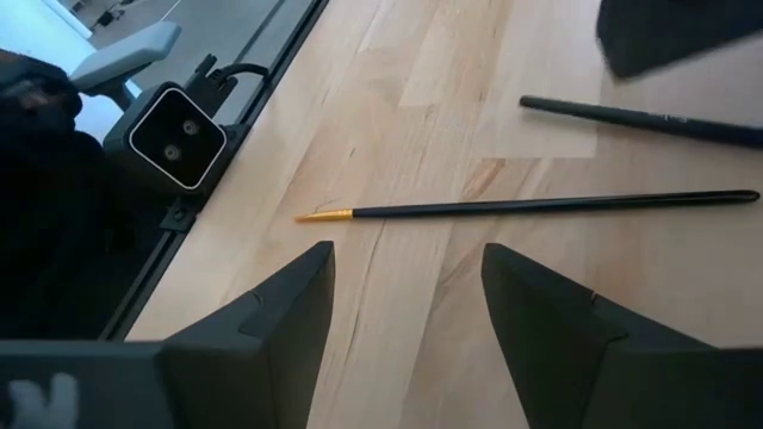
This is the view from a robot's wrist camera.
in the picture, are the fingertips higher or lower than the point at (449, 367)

In the picture, the fingertips appear higher than the point at (449, 367).

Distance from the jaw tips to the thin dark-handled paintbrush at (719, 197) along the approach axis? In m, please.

About 0.013 meters.

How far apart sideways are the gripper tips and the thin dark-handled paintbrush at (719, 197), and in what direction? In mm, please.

Looks like 91 millimeters right.

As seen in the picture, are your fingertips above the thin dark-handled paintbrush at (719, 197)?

No.

